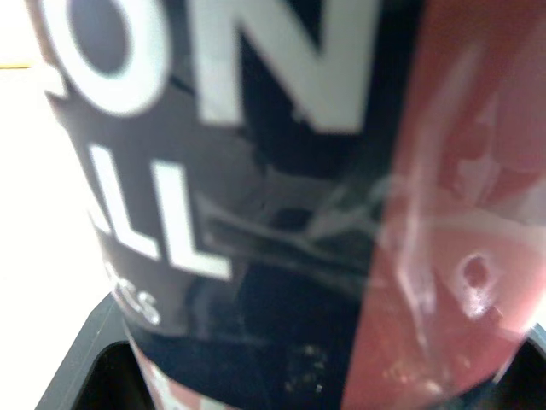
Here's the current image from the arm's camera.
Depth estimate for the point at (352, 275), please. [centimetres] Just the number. 4.1
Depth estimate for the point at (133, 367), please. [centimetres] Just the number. 6.5
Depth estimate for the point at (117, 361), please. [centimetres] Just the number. 6.2
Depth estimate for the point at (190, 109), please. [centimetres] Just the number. 3.4
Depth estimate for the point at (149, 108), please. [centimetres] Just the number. 3.5
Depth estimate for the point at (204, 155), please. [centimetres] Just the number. 3.5
